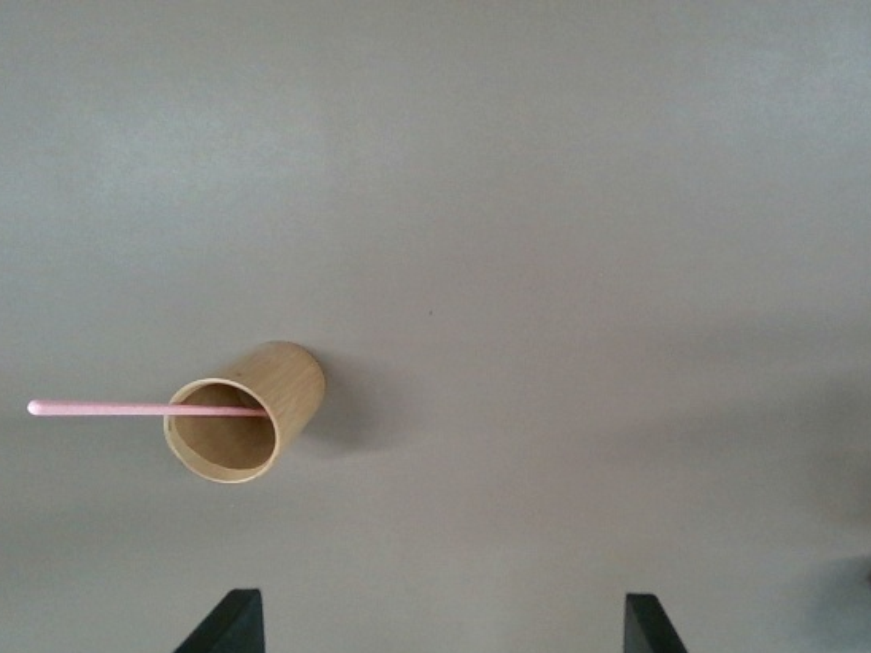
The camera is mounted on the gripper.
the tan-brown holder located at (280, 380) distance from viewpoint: 18.5 in
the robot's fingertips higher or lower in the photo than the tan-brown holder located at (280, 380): lower
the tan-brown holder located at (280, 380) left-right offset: 5.8 in to the left
